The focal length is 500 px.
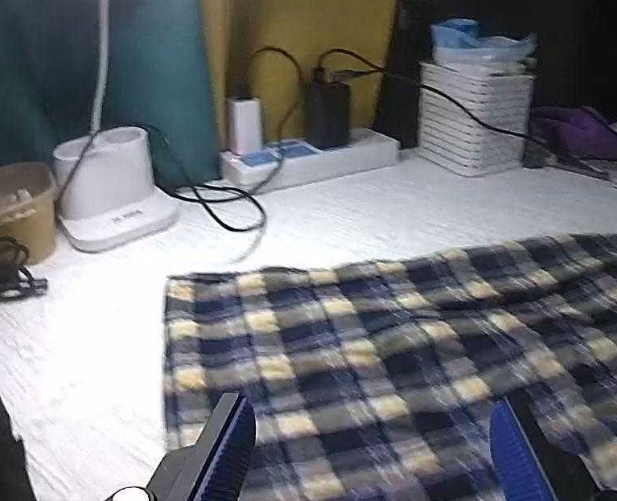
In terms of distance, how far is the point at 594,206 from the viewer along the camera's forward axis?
45.2 cm

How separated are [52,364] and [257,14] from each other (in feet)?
1.198

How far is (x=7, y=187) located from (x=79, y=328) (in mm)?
164

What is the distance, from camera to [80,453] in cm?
21.8

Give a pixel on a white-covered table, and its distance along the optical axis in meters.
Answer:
[86,328], 0.305 meters

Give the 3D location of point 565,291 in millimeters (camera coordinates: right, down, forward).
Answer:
(175, 26, 307)

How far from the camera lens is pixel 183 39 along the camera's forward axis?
0.385 meters

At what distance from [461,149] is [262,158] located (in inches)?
8.16

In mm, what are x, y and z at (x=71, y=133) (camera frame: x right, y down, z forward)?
(-226, -112, 422)

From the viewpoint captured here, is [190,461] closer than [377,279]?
Yes

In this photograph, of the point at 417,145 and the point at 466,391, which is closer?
the point at 466,391

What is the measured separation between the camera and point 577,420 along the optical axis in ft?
0.698

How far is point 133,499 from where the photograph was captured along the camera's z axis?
2.91 inches

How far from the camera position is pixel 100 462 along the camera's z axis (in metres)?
0.214

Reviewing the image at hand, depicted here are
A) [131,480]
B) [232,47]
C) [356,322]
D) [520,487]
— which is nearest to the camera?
[520,487]

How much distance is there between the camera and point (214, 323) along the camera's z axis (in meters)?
0.298

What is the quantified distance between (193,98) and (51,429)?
30.8 centimetres

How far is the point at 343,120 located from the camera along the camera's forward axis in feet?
1.652
